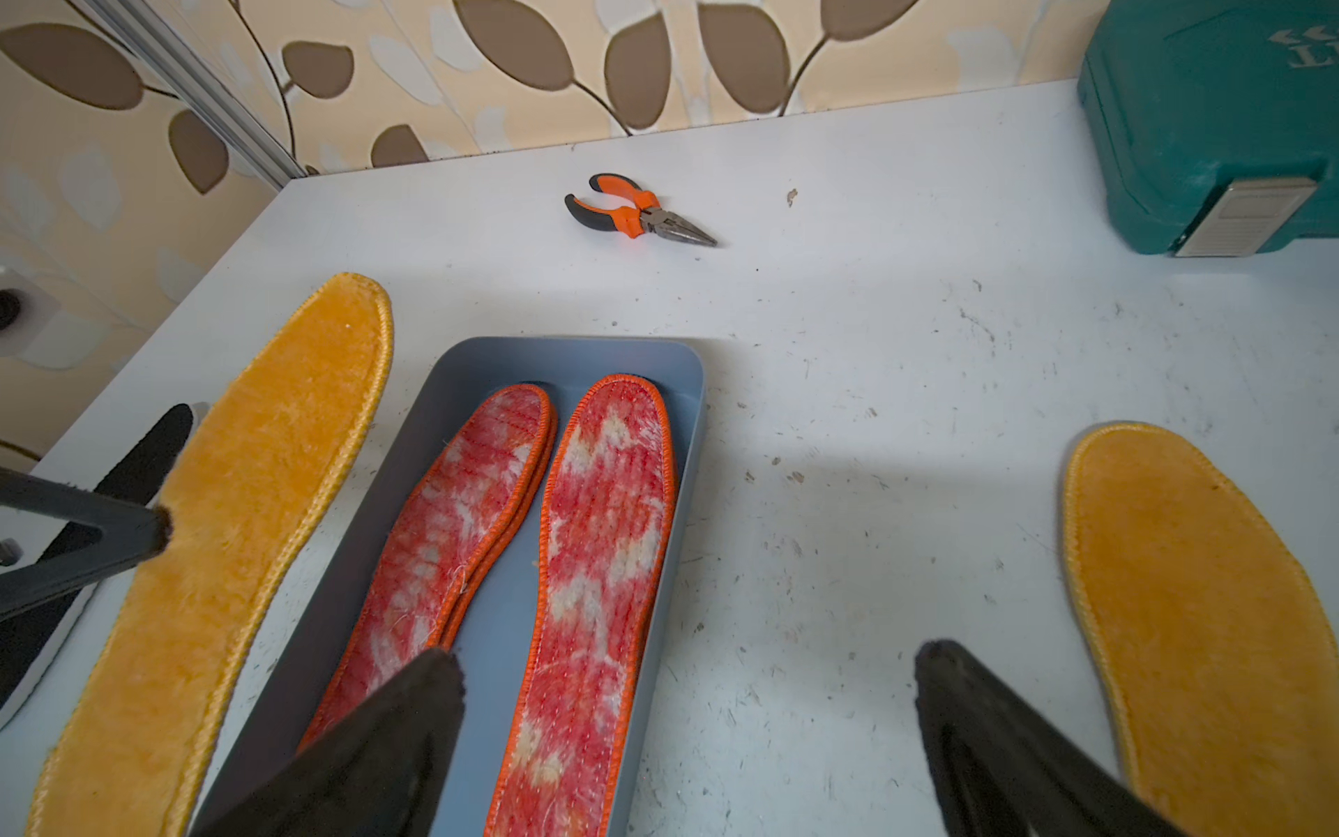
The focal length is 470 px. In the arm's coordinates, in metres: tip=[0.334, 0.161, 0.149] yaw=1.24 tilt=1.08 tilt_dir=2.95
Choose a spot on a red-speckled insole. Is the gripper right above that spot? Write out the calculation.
Red-speckled insole: at (607, 518)
Spot straight below the gripper: (758, 719)
Offset right in the picture ≈ -0.070 m
Offset up in the picture ≈ 0.083 m
Picture right, in the arm's axes = (cos(yaw), sin(yaw)) = (cos(1.24), sin(1.24)) = (0.325, 0.946)
Picture up, in the arm's axes = (-sin(yaw), cos(yaw)) = (-0.946, 0.325)
Move = offset right × picture right + offset up × picture up = -0.070 × (0.325, 0.946) + 0.083 × (-0.946, 0.325) = (-0.101, -0.039) m
New position = tip + move = (0.334, 0.161) + (-0.101, -0.039) = (0.233, 0.122) m
Distance to move = √((-0.101)² + (-0.039)²) = 0.108 m
Lined up (within 0.02 m)? 0.108 ≥ 0.02, so no
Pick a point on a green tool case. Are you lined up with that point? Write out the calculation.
Green tool case: at (1206, 79)
Spot straight below the gripper: (758, 719)
Offset right in the picture ≈ 0.275 m
Offset up in the picture ≈ 0.276 m
Picture right, in the arm's axes = (cos(yaw), sin(yaw)) = (cos(1.24), sin(1.24)) = (0.325, 0.946)
Picture up, in the arm's axes = (-sin(yaw), cos(yaw)) = (-0.946, 0.325)
Move = offset right × picture right + offset up × picture up = 0.275 × (0.325, 0.946) + 0.276 × (-0.946, 0.325) = (-0.172, 0.350) m
New position = tip + move = (0.334, 0.161) + (-0.172, 0.350) = (0.162, 0.511) m
Distance to move = √((-0.172)² + 0.350²) = 0.390 m
Lined up (within 0.02 m)? 0.390 ≥ 0.02, so no
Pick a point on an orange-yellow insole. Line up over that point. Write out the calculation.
Orange-yellow insole: at (1211, 640)
Spot straight below the gripper: (758, 719)
Offset right in the picture ≈ 0.174 m
Offset up in the picture ≈ 0.023 m
Picture right, in the arm's axes = (cos(yaw), sin(yaw)) = (cos(1.24), sin(1.24)) = (0.325, 0.946)
Picture up, in the arm's axes = (-sin(yaw), cos(yaw)) = (-0.946, 0.325)
Move = offset right × picture right + offset up × picture up = 0.174 × (0.325, 0.946) + 0.023 × (-0.946, 0.325) = (0.035, 0.172) m
New position = tip + move = (0.334, 0.161) + (0.035, 0.172) = (0.369, 0.333) m
Distance to move = √(0.035² + 0.172²) = 0.176 m
Already lined up (within 0.02 m)? 0.176 ≥ 0.02, so no
